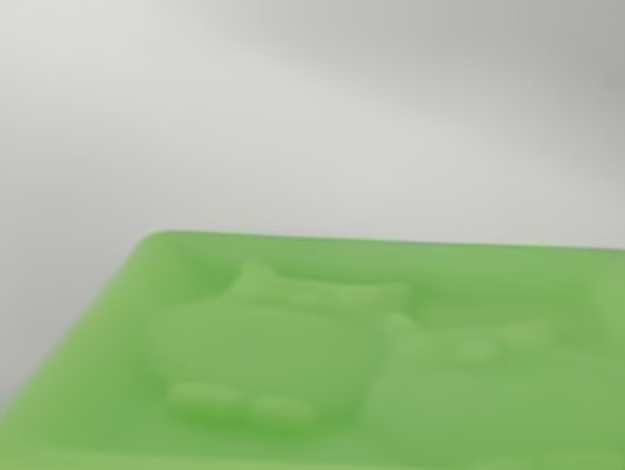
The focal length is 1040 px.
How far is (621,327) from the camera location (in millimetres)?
92

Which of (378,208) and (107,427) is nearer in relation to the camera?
(107,427)

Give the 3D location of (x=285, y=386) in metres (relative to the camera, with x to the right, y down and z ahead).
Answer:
(-0.002, 0.012, 0.082)

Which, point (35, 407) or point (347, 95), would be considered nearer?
point (35, 407)

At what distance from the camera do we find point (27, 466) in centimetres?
7.0

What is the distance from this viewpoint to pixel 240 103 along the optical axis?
108 millimetres

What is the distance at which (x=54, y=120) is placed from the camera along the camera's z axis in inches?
4.34

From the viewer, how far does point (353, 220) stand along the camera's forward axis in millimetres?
110

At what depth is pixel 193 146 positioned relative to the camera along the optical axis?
11.0 centimetres

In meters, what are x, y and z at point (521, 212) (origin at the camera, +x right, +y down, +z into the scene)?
(0.022, -0.002, 0.109)

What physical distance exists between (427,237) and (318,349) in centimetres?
2.8

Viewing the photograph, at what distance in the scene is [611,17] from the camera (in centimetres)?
10.3

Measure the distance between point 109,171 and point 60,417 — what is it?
40mm

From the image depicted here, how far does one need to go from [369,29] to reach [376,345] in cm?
3.5

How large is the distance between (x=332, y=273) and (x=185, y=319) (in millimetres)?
17

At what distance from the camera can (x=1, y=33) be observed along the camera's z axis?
0.108 m

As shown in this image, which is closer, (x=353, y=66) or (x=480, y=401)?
(x=480, y=401)

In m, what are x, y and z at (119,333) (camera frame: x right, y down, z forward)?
(-0.016, 0.008, 0.089)

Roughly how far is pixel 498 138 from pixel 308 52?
0.021 meters

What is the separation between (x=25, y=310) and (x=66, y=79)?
2.6 cm

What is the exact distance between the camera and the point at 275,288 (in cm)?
9.7
